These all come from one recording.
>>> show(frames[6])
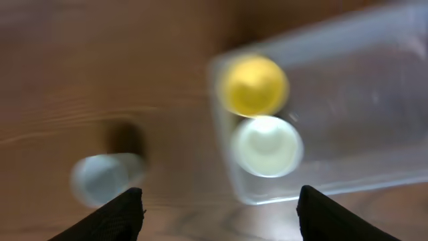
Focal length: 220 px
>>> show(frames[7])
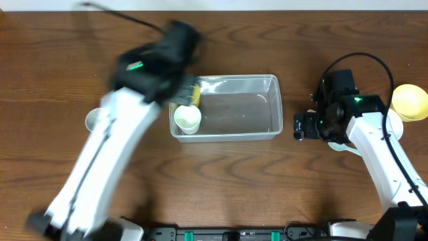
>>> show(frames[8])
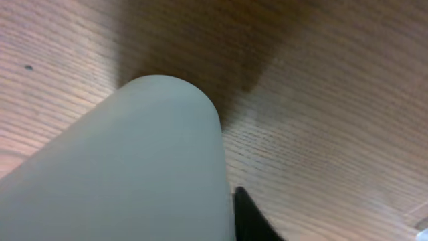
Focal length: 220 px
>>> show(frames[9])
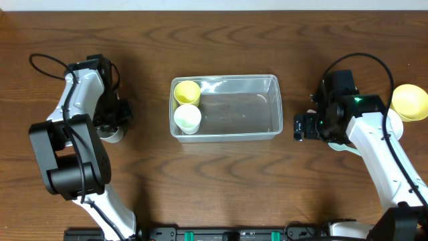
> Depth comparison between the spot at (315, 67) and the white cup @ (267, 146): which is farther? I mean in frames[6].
The spot at (315, 67).
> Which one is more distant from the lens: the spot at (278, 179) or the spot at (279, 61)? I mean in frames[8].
The spot at (278, 179).
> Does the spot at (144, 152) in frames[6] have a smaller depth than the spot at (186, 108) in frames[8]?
Nope.
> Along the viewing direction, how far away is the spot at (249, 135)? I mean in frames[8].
12.5 cm.
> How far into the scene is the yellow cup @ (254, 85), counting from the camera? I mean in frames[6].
29.2 cm.
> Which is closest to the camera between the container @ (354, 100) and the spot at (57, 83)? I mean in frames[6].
The container @ (354, 100).
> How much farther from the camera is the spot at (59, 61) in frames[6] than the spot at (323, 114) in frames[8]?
33.0 cm.
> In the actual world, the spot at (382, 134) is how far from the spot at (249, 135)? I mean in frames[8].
7.2 cm.
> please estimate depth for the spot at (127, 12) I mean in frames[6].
41.2 cm.
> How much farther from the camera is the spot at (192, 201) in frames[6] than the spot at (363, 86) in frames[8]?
28.6 cm.
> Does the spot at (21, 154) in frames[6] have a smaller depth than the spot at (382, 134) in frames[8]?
Nope.
